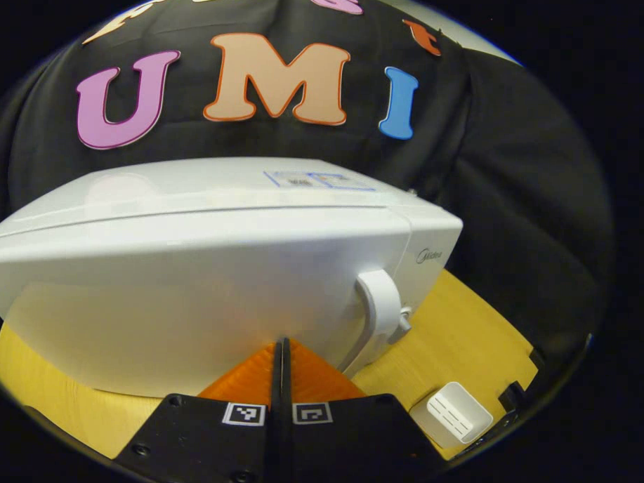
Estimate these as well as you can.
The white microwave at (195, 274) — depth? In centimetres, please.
Its depth is about 7.8cm.
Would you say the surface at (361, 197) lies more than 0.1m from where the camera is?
Yes
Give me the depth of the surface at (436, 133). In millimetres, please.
The depth is 633mm.
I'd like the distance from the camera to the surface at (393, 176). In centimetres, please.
Somewhere near 65.7cm.
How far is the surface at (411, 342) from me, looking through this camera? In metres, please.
Roughly 0.320m.
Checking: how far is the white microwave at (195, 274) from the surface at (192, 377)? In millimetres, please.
About 115mm, straight-line.
